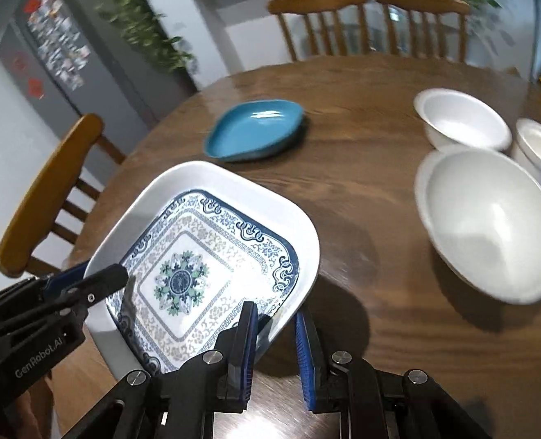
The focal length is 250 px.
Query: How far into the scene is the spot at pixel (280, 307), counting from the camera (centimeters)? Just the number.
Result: 12.3
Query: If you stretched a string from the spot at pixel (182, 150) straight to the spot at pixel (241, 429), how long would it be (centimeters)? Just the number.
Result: 41.2
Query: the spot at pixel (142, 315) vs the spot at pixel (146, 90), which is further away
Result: spot at pixel (146, 90)
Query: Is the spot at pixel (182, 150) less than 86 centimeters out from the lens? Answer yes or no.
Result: yes
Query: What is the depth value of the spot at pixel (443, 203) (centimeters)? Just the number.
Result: 17.0
